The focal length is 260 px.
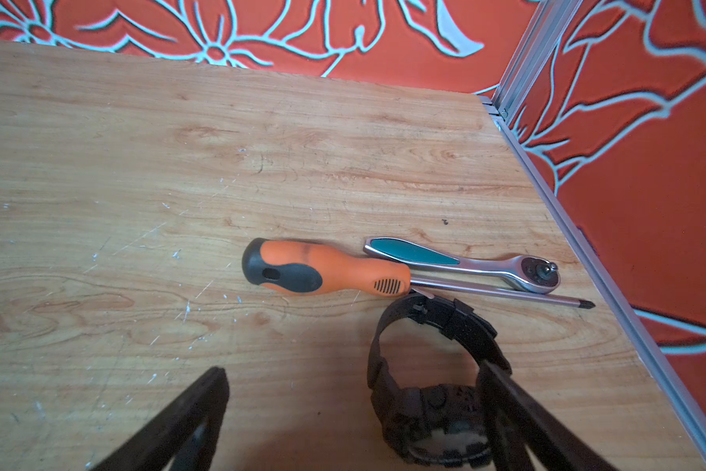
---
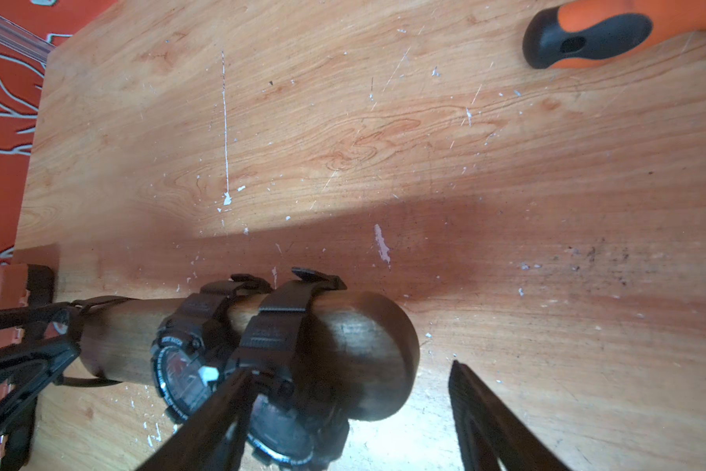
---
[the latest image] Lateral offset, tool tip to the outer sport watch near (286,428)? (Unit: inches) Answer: Left: 1.0 in
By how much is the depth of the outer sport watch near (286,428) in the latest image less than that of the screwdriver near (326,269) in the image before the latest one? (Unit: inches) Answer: 2.6 in
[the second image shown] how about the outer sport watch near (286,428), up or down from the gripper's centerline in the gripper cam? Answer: Down
